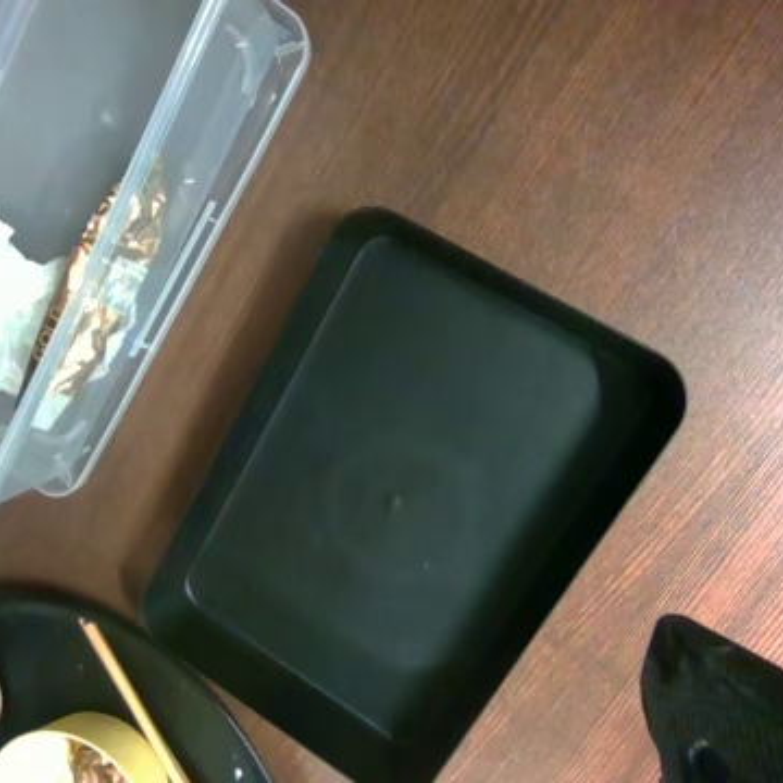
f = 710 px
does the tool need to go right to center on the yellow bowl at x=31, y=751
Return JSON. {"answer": false}
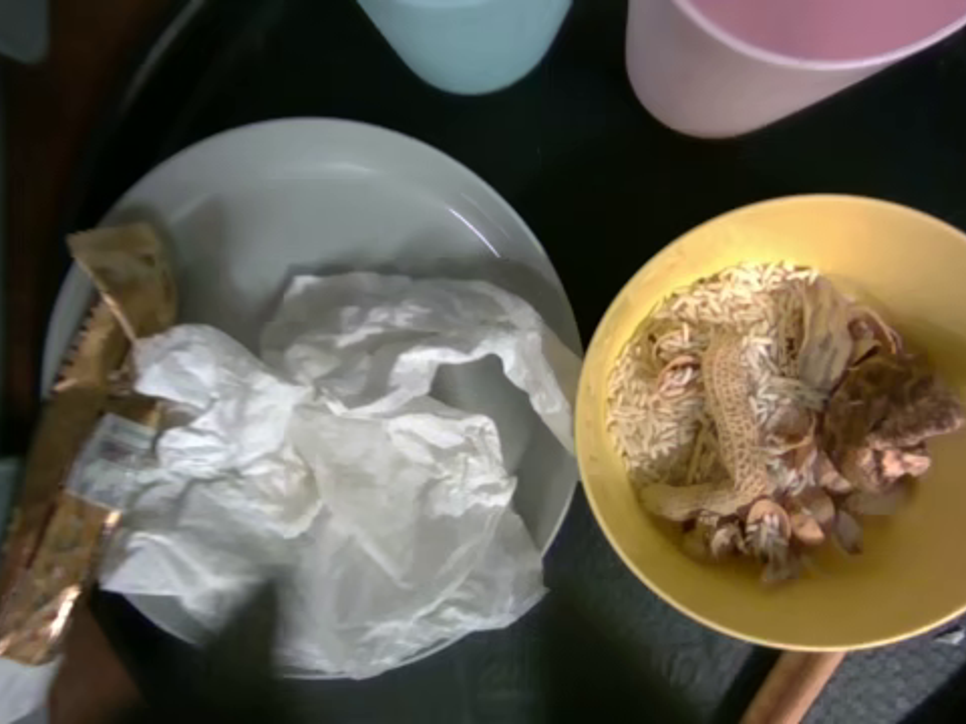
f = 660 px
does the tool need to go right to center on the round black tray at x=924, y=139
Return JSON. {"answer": true}
